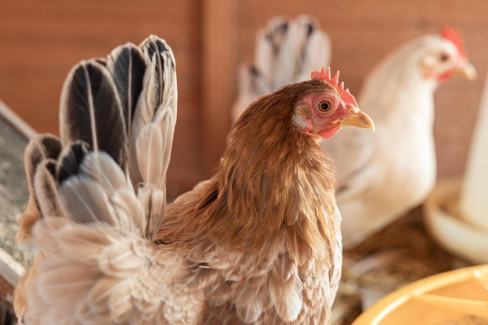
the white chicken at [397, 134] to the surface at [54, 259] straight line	316 mm.
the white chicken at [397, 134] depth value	496 mm.
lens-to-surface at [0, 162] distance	422 mm.
